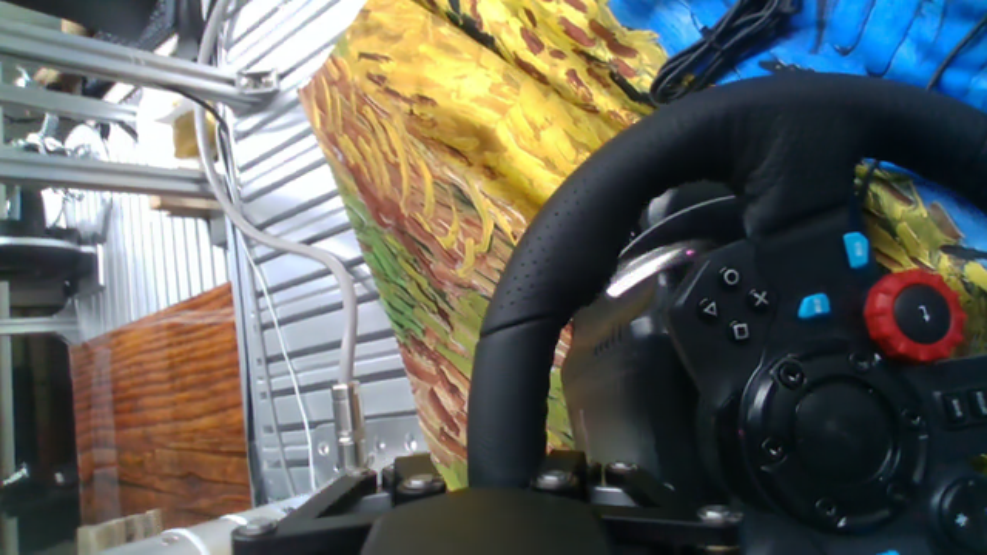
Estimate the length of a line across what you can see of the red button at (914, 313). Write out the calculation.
Actual span ≈ 3.5 cm
Endpoints: (914, 270), (914, 363)
Apparent span = 363 − 270 = 93 px
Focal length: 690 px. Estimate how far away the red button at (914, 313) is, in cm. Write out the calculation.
Depth = focal length × actual span / apparent span = 690 × 3.5 / 93 = 26.0 cm
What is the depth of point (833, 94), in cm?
26.0
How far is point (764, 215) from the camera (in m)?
0.264
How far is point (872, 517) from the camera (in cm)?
25.3
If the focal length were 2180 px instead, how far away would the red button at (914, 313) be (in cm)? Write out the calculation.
Depth = focal length × actual span / apparent span = 2180 × 3.5 / 93 = 82.0 cm
